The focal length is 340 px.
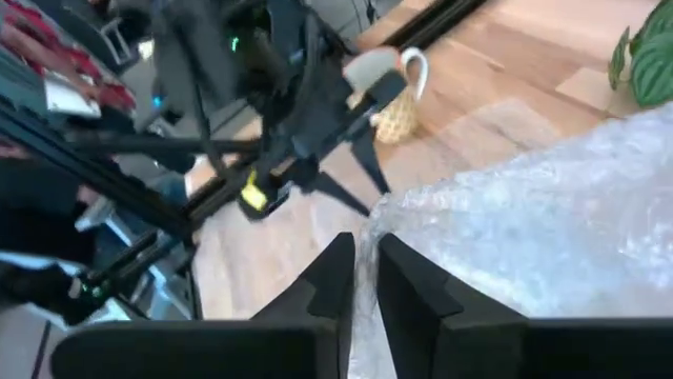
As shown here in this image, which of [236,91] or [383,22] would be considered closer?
[236,91]

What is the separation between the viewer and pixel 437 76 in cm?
53.1

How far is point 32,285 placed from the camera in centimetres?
55.0

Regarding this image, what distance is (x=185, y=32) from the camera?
0.229 metres

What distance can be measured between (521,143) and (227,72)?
32.5 centimetres

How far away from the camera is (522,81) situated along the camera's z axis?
44.3cm

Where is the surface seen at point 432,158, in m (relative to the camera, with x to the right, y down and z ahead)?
(0.121, -0.042, 0.438)

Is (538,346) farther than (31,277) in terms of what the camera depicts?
No

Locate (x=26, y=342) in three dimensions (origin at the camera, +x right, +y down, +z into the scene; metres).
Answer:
(-2.013, 0.978, 2.182)

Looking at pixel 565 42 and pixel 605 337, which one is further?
pixel 565 42

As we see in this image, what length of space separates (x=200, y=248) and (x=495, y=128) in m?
0.489

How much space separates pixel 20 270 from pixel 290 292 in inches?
27.81

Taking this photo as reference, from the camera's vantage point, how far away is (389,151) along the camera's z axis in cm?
48.4

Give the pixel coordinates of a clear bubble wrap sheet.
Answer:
[546,232]

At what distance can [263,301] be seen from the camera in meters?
0.437

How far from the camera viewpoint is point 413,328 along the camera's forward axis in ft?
0.233

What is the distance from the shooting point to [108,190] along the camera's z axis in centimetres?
49.1

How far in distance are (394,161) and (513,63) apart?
21.5cm
